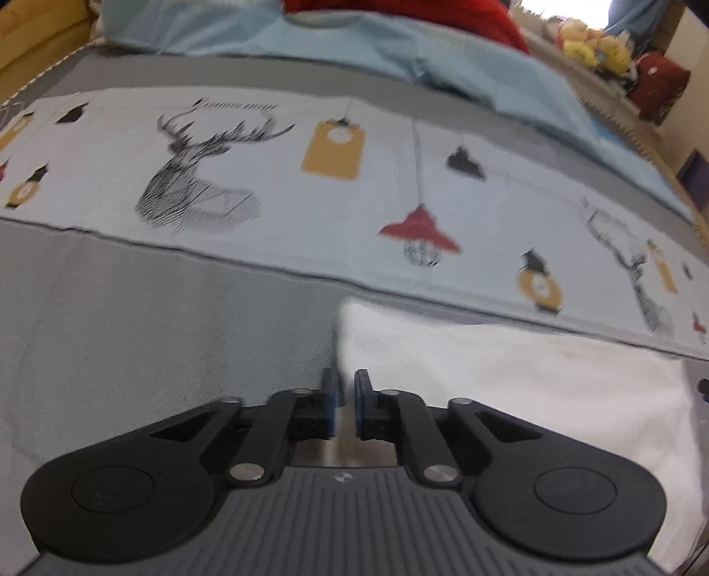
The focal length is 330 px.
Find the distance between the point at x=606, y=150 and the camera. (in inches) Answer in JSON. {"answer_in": 21.7}
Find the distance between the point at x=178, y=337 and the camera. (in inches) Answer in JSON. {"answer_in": 8.4}
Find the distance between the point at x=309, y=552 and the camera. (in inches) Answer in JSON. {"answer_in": 1.6}
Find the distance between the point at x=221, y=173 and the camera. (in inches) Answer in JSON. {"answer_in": 12.1}
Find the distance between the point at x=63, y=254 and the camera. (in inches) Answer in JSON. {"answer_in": 8.8}
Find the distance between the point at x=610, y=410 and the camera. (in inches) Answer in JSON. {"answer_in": 8.8}
